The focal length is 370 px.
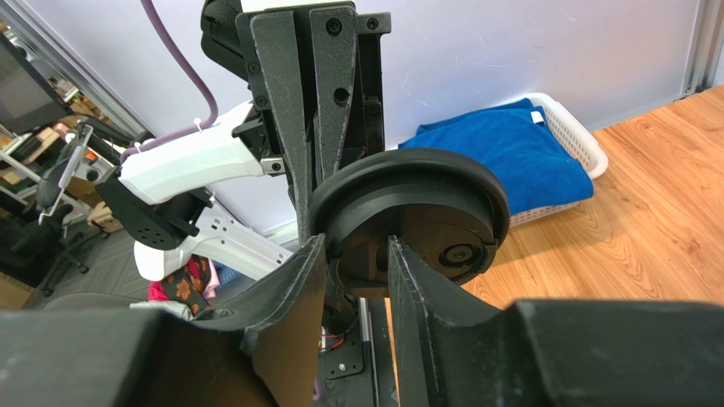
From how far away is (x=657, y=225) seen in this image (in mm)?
550

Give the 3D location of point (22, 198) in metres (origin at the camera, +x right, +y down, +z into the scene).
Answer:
(-2.881, -0.030, 3.104)

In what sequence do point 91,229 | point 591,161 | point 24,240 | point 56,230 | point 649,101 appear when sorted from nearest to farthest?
1. point 591,161
2. point 649,101
3. point 24,240
4. point 56,230
5. point 91,229

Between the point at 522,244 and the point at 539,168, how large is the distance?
14.3 centimetres

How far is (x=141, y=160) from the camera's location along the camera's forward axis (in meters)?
0.395

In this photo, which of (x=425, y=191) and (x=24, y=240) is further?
(x=24, y=240)

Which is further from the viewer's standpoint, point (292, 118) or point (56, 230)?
point (56, 230)

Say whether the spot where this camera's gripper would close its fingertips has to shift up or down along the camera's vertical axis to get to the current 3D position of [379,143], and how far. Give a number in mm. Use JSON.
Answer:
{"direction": "up", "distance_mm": 52}

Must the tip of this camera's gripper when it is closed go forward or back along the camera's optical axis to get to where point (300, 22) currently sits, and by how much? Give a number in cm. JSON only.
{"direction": "forward", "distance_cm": 2.7}

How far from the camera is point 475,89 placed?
0.706m

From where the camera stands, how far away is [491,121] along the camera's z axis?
2.242 feet

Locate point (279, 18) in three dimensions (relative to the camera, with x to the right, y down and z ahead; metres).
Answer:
(-0.037, -0.087, 0.172)

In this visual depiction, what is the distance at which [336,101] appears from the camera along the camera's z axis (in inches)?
7.15

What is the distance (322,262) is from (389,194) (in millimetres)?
36

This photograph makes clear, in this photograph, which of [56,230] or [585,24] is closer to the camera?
[585,24]

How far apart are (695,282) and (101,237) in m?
3.836

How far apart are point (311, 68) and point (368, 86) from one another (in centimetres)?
4.3

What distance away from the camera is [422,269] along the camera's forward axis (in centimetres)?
10.4

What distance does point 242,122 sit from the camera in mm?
332

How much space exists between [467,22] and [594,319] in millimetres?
691

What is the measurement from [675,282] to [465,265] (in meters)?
0.513

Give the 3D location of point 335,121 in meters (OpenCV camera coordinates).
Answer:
(-0.011, -0.039, 0.177)

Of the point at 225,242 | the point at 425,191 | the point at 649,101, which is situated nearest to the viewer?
the point at 425,191

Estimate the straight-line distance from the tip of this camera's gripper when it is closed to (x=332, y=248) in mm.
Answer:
10

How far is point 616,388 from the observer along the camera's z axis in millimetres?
30

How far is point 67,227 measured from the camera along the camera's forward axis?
3217 millimetres

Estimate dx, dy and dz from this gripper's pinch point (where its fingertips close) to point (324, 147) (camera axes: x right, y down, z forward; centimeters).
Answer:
(-1.5, -4.3, 2.6)
